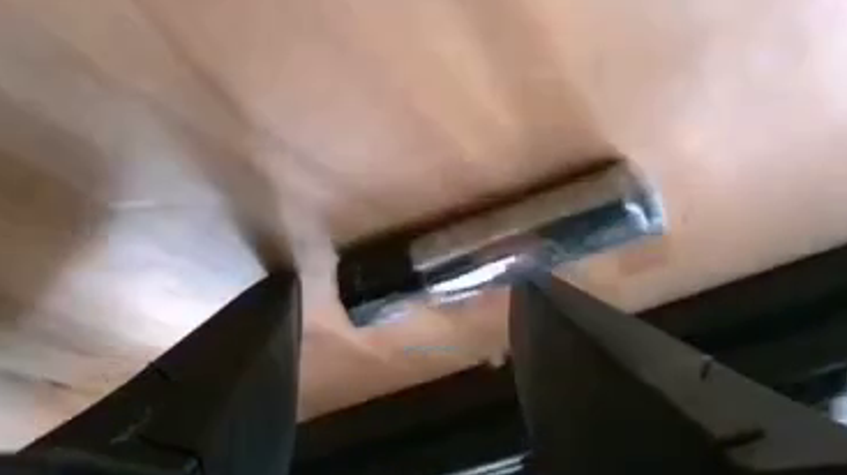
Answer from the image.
What is the Euclidean distance from the gripper fingertips to the metallic-ended battery @ (504, 252), in millimeters? Tell me briefly. -> My estimate: 15mm.
